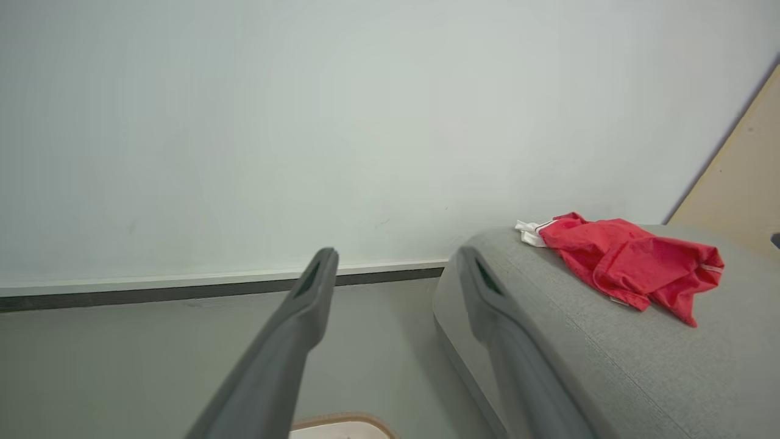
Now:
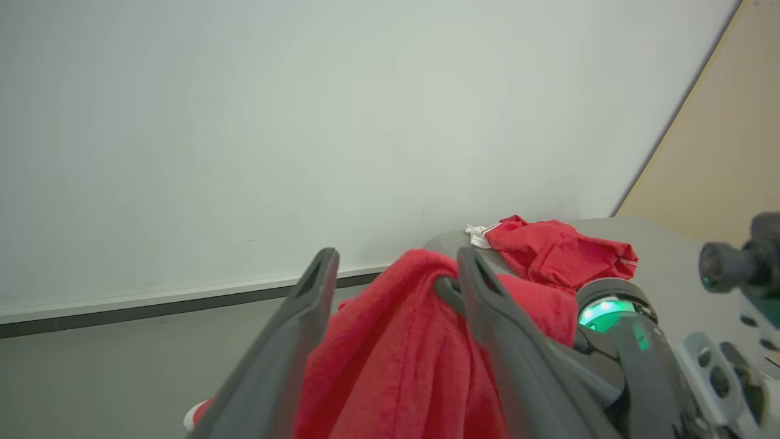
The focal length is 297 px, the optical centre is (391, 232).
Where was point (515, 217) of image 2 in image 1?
[573, 214]
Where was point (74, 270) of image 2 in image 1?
[110, 245]
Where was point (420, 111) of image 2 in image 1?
[469, 98]
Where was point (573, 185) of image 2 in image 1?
[624, 188]
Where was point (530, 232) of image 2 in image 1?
[594, 230]
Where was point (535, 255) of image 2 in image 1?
[601, 255]
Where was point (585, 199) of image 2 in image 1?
[636, 205]
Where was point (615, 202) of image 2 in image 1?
[667, 210]
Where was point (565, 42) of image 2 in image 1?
[630, 30]
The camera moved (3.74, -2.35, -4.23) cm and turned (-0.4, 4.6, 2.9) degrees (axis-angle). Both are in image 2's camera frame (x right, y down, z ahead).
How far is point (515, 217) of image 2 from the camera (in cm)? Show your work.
Same point in image 1: (573, 214)
Lens distortion: small
With the camera's turn undone = (573, 214) rotated by (0.4, -4.6, -2.9) degrees = (541, 205)
Parallax in x = 541 - 515 = 26 px
Pixels from centre = 541 - 391 = 150 px
Depth = (focal length * move right - pixels from centre * move ahead) / parallax = (297 * 3.74 - 150 * (-4.23)) / 26 = (1110.78 - (-634.5)) / 26 = 1745.28 / 26 = 67.1 cm
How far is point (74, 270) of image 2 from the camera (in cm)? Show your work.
Same point in image 1: (110, 245)
Lens distortion: too large to triangulate
Depth by eye ~ 57.2 cm
